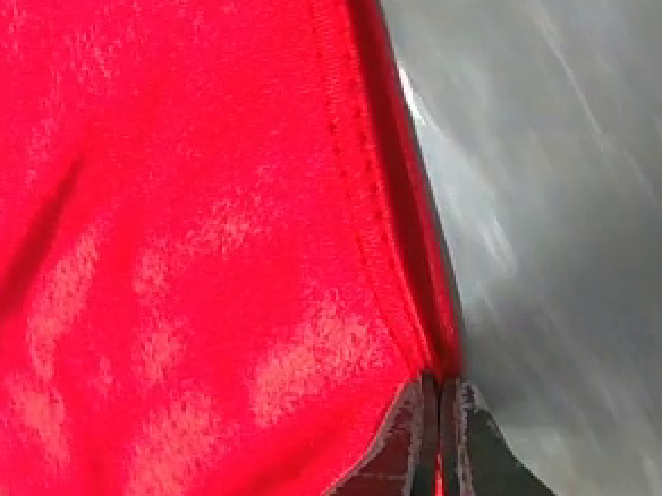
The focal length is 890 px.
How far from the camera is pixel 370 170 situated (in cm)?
14.2

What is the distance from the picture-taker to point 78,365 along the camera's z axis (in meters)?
0.184

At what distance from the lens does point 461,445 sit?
0.111m

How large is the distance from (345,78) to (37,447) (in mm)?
110

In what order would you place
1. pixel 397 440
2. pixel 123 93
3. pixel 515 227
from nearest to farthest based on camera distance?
pixel 397 440 < pixel 515 227 < pixel 123 93

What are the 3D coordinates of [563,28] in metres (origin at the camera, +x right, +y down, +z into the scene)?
(0.033, -0.031, 0.122)

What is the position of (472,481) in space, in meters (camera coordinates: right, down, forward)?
(0.016, 0.026, 0.097)

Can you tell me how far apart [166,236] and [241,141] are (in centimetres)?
2.5

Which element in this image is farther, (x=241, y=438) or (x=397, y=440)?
(x=241, y=438)

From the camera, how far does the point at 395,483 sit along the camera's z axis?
0.099 m

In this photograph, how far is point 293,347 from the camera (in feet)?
0.526

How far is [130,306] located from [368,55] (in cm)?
7.0

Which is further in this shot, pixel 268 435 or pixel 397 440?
pixel 268 435

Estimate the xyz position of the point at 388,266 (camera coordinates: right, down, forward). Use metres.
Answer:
(0.010, 0.003, 0.146)

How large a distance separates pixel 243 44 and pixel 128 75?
2.2cm

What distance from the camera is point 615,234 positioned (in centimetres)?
12.8

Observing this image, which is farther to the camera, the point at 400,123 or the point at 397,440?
the point at 400,123

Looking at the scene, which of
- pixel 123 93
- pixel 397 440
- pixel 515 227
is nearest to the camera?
pixel 397 440

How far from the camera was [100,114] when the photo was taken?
15.8 cm

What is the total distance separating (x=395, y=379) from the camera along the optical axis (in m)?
0.151

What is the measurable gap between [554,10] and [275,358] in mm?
79

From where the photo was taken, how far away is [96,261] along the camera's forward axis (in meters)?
0.172
